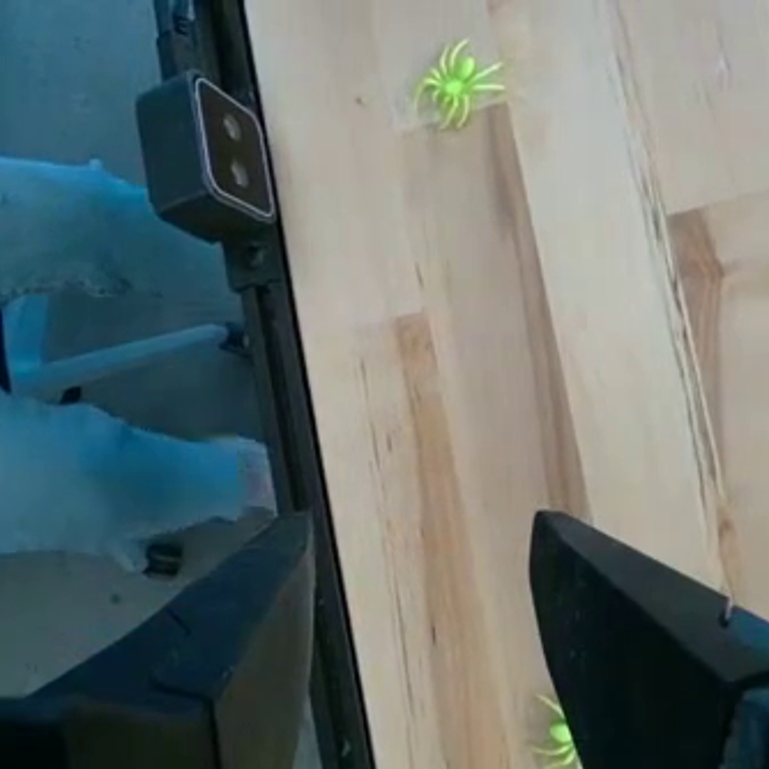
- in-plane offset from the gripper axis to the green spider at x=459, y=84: Right: 2.6 centimeters; up: 7.3 centimeters
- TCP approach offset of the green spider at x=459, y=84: 20.9 centimeters
